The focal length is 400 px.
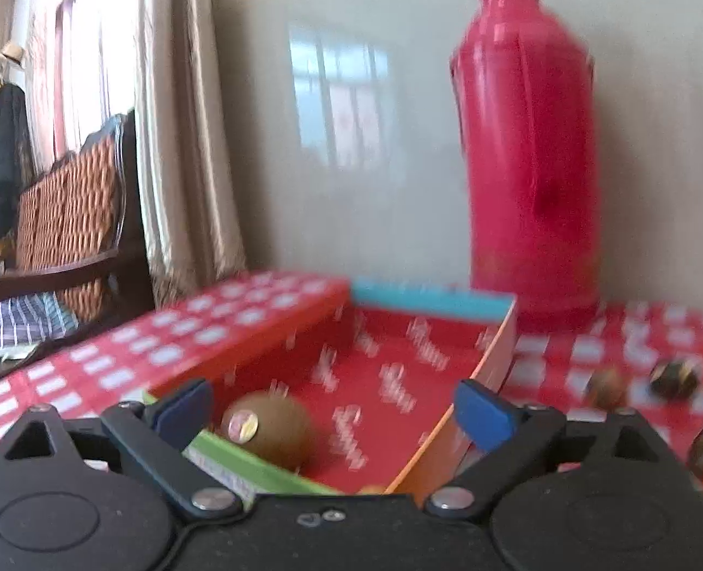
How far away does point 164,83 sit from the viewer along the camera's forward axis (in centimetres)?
61.3

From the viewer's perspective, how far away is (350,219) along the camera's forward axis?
63.5cm

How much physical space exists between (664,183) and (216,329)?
566mm

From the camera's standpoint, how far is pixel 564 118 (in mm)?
296

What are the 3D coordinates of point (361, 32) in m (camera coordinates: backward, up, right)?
(-0.530, 0.382, 0.019)

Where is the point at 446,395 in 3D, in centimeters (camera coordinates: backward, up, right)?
(-29.3, -8.3, 7.2)

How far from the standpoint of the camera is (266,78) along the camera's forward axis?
65.2cm

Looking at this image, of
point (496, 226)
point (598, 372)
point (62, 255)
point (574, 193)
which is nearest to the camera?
point (598, 372)

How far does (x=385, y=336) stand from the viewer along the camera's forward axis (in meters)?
0.389

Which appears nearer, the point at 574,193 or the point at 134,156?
the point at 574,193

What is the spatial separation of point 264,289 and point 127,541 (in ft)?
1.862

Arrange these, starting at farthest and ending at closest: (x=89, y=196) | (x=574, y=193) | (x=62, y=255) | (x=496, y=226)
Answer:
(x=62, y=255) > (x=89, y=196) > (x=496, y=226) > (x=574, y=193)

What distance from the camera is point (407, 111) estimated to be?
1.744ft

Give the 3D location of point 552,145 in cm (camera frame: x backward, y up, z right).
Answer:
(-29.0, 11.4, 16.5)

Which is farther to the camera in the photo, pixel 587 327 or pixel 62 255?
pixel 62 255

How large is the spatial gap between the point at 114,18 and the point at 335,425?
1627 millimetres

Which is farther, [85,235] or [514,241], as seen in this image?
[85,235]

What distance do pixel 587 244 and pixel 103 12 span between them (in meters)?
1.799

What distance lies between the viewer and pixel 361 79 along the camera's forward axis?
55.5cm

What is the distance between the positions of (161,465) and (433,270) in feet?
1.764

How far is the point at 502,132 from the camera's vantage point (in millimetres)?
325

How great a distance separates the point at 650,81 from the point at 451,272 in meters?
0.381

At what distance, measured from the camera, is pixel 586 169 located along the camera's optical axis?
32.0 cm
